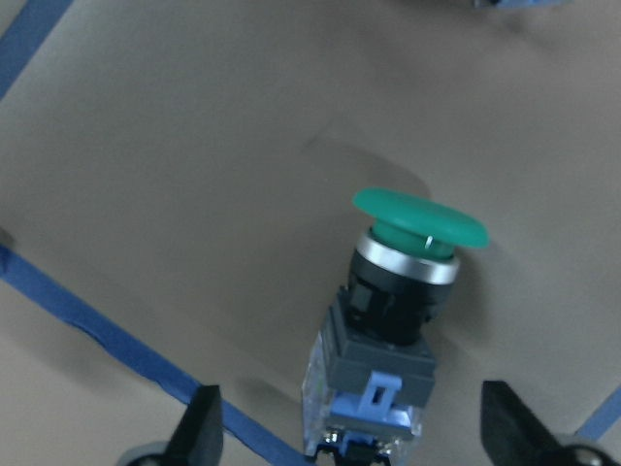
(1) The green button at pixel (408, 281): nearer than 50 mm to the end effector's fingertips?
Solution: Nope
